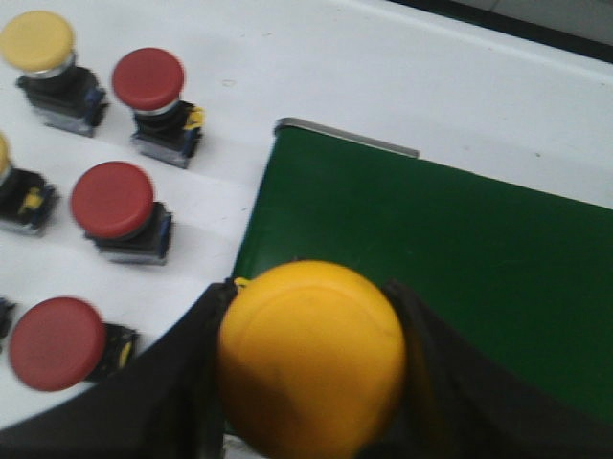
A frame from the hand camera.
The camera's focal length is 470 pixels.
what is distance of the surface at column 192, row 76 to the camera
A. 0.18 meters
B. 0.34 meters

B

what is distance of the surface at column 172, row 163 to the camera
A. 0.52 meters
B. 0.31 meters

B

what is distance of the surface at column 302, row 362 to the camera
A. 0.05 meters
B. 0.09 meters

B

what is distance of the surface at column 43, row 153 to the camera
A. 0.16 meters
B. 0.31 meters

B

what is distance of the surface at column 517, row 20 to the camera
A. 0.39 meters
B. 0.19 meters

A

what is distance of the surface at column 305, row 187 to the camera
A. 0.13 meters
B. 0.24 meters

B

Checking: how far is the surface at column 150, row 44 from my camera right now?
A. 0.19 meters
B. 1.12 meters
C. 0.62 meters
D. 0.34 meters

D

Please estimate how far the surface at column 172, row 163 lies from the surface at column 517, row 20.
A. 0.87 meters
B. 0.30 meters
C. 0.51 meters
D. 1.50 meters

B

